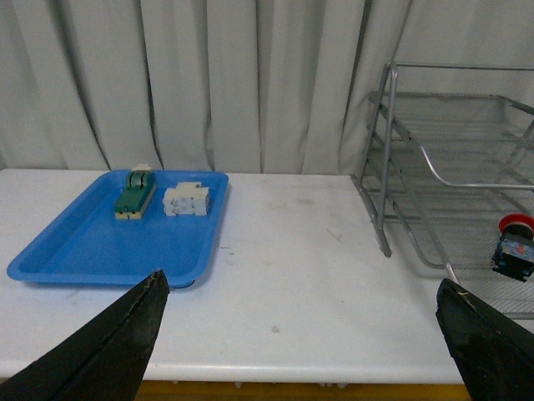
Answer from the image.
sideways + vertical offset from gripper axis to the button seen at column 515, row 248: right: 0.252 m, down: 0.143 m
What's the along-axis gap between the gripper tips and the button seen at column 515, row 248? 0.199 m
